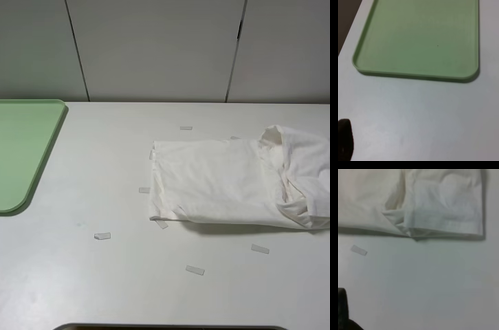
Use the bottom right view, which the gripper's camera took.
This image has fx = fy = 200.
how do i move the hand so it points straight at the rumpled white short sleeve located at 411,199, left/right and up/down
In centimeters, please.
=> Left by 0.8 centimetres, then up by 1.6 centimetres.
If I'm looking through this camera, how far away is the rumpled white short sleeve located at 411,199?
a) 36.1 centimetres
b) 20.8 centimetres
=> a) 36.1 centimetres
